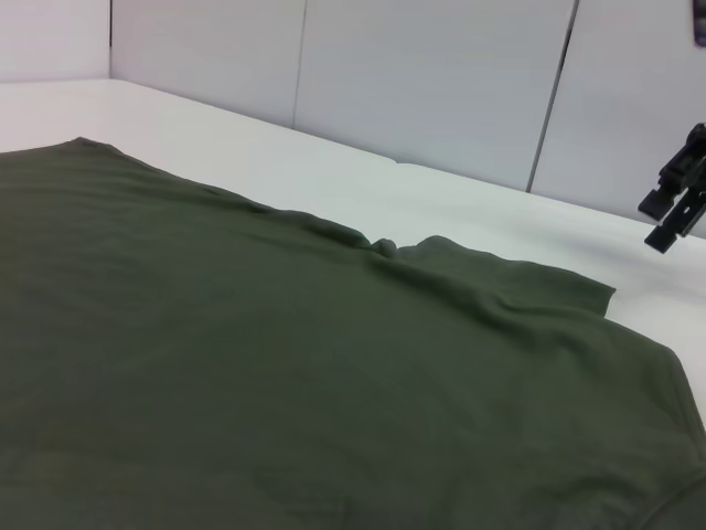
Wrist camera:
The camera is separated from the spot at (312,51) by one thousand two millimetres.
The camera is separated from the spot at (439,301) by five hundred eighteen millimetres.
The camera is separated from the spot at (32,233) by five hundred thirty-nine millimetres.
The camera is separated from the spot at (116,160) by seven hundred forty-three millimetres.
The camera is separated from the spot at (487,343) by four hundred sixty-four millimetres.
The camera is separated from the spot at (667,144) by seven hundred ninety-two millimetres.
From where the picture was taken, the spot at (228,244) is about five hundred seventy-three millimetres away.
